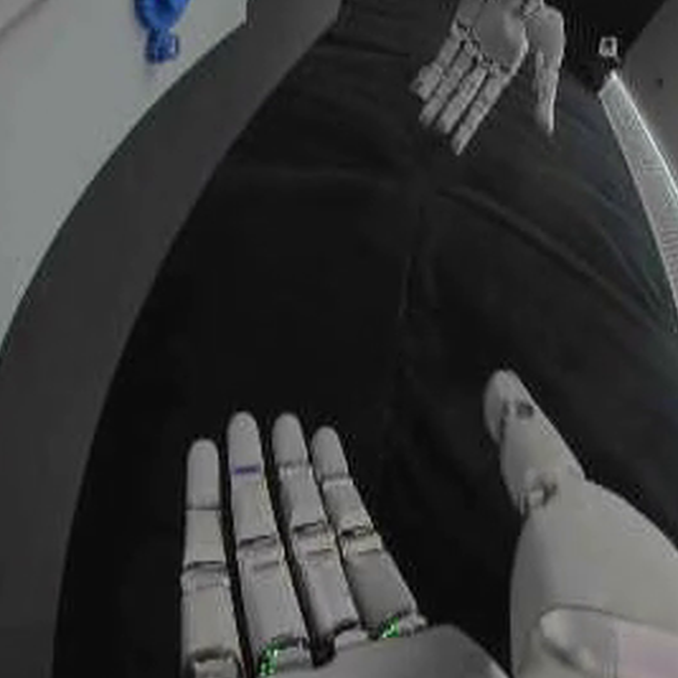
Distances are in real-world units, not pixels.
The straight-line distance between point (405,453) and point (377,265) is 34.9 centimeters.
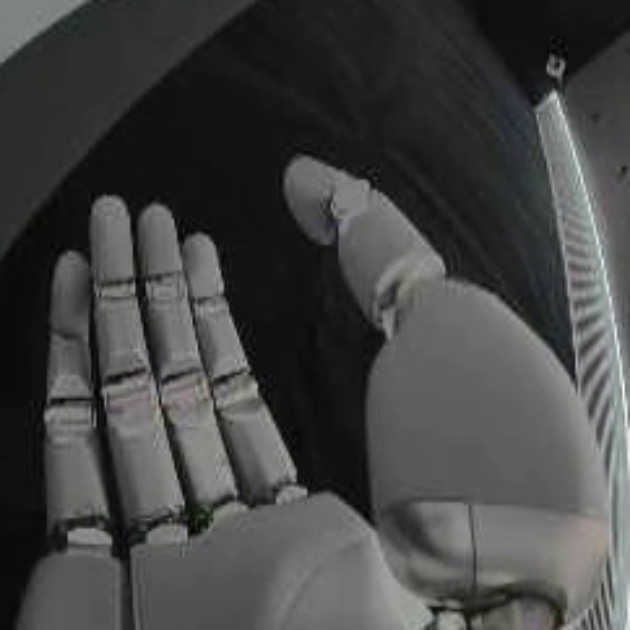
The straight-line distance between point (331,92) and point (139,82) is 75.7 centimeters.
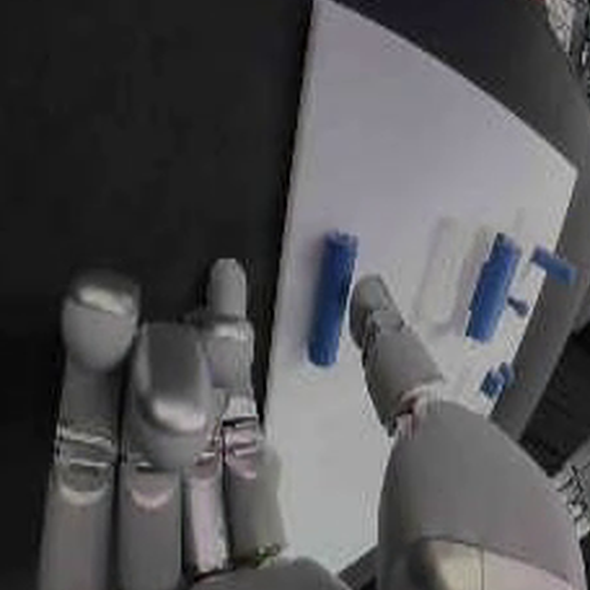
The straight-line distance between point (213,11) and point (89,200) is 6.6 centimeters.
